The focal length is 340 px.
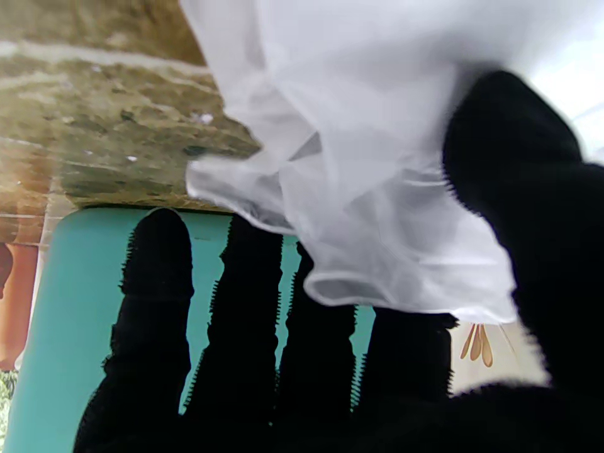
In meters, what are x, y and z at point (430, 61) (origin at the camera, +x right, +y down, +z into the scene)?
(0.025, -0.032, 0.066)

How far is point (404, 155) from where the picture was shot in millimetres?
83

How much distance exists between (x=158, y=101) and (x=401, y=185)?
0.066 metres

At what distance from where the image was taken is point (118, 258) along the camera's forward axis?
7.37 inches

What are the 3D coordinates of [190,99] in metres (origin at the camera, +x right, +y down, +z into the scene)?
(-0.028, -0.032, 0.088)

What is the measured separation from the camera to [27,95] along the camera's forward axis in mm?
88

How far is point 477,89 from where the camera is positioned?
6.9 centimetres

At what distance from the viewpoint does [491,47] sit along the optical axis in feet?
0.208

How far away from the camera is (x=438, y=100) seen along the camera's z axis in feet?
0.241

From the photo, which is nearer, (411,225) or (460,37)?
(460,37)

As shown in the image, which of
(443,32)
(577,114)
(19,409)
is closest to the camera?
(443,32)

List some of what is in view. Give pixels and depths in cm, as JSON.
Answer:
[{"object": "cuff", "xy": [369, 189], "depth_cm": 8.7}]

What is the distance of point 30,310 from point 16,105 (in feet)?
1.598

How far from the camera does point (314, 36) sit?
0.202ft

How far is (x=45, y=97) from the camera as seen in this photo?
0.088 m

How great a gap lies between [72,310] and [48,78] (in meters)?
0.144

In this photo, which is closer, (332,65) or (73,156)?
(332,65)

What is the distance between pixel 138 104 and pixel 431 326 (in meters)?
0.101
